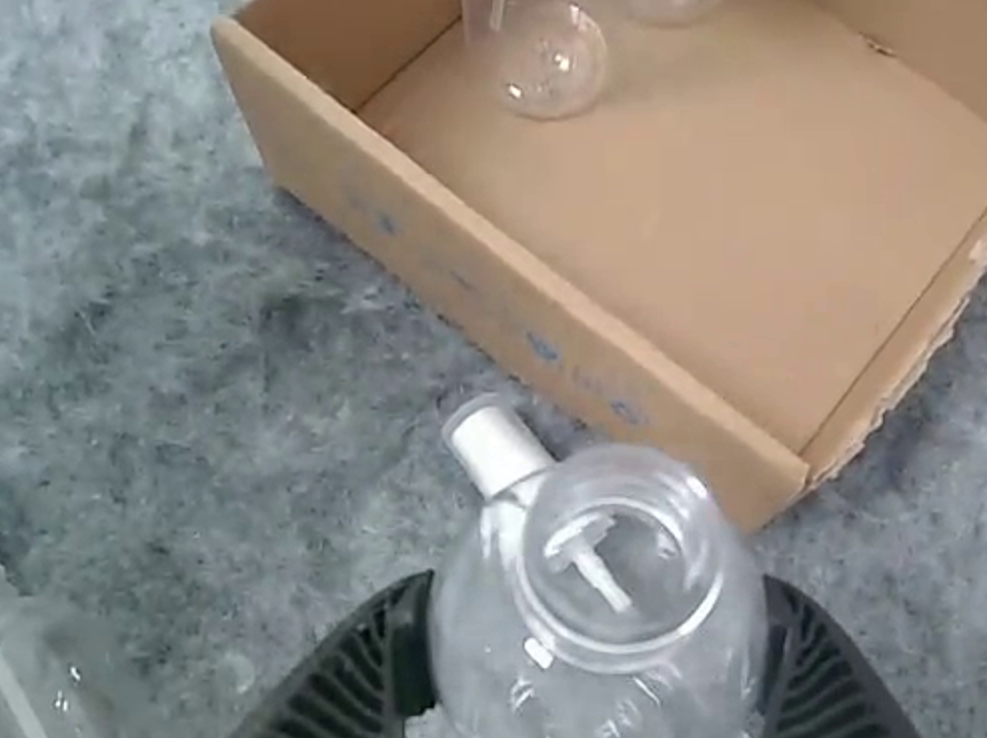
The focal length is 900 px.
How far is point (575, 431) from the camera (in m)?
0.220
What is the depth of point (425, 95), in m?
0.247
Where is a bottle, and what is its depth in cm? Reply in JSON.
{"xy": [601, 625], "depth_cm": 11.3}
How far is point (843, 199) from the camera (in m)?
0.249
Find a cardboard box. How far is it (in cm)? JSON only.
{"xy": [725, 261], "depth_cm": 23.9}
